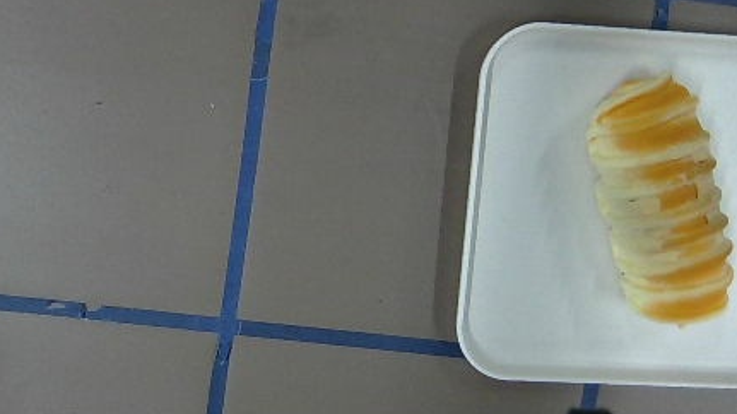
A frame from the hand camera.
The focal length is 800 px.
**Question:** the depth at the plate near <542, 310>?
**Answer:** 49.8 centimetres.

**Question:** Between the bread near <657, 190> and the plate near <542, 310>, what's the distance?
**Answer:** 10.2 centimetres.

**Question:** Along its longest axis, how long is the bread near <657, 190>?
**Answer:** 14.5 centimetres.

**Question:** how far away is the bread near <657, 190> from the camera in this shot
**Answer:** 45.4 centimetres.

